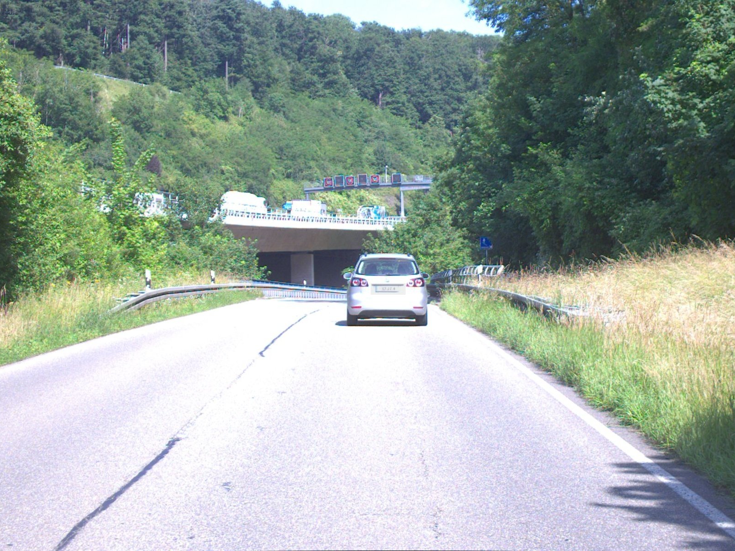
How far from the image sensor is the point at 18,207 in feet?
97.5

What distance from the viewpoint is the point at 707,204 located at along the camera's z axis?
3913 cm

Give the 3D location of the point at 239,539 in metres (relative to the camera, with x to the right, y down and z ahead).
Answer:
(-0.69, 1.41, 8.48)

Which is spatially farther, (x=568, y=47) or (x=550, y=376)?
(x=568, y=47)

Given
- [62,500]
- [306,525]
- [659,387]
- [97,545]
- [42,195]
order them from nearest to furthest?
[97,545]
[306,525]
[62,500]
[659,387]
[42,195]

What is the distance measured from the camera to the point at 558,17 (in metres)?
69.1

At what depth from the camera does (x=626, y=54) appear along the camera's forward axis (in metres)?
53.9

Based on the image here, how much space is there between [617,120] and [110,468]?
44.1m

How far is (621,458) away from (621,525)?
115 inches

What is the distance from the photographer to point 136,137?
62731 millimetres

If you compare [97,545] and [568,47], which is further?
[568,47]

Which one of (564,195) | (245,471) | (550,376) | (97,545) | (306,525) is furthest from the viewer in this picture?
(564,195)

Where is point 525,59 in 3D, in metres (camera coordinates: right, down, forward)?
(7.12, -9.69, 70.89)

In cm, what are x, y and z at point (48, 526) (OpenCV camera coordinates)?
(-178, 139, 882)

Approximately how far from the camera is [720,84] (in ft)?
119

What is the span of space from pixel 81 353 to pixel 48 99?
4.57m

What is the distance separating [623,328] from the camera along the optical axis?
18883mm

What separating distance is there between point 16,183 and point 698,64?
19.3 m

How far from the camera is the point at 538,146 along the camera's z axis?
63846 mm

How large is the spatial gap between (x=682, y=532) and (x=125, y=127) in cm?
5566

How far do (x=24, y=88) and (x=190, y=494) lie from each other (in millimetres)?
16836

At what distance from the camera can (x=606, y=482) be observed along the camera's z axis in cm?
1054

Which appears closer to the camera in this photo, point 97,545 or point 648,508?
point 97,545
